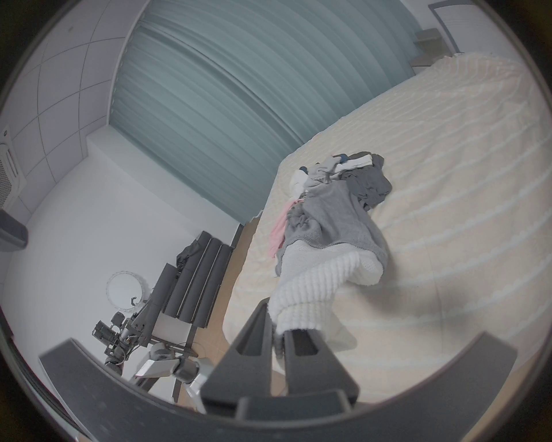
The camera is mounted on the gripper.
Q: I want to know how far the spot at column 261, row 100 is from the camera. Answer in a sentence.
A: The depth of the spot at column 261, row 100 is 111.2 centimetres.
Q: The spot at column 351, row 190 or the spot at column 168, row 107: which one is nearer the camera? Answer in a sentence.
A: For the spot at column 351, row 190 versus the spot at column 168, row 107, closer to the camera is the spot at column 351, row 190.
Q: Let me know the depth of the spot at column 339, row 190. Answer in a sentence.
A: The camera depth at the spot at column 339, row 190 is 42.7 centimetres.
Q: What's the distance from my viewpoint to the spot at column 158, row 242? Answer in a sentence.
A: The picture puts the spot at column 158, row 242 at a depth of 177.4 centimetres.
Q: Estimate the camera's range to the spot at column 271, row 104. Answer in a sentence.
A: The spot at column 271, row 104 sits 113.2 centimetres from the camera.
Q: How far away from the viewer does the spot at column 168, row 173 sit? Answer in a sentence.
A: The distance from the camera to the spot at column 168, row 173 is 185.6 centimetres.
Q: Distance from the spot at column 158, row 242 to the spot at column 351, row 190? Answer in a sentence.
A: The real-world distance between the spot at column 351, row 190 and the spot at column 158, row 242 is approximately 236.3 centimetres.
